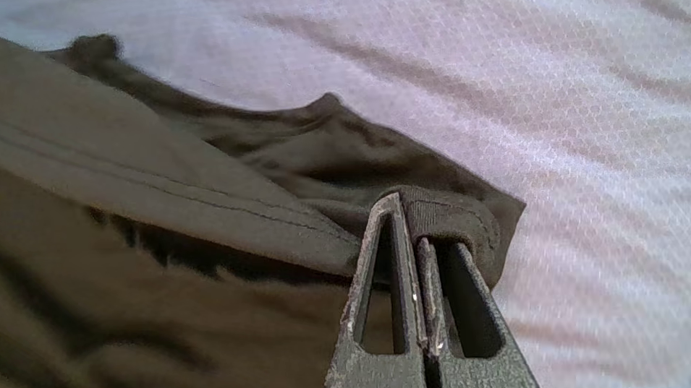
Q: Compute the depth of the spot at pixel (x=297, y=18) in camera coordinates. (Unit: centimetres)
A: 34.8 centimetres
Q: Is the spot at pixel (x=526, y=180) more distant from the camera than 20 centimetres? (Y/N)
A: Y
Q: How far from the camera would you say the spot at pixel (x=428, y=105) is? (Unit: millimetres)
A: 339 millimetres
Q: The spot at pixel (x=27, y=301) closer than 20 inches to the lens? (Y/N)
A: Y
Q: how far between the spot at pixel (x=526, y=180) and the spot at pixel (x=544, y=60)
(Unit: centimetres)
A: 9.2 centimetres
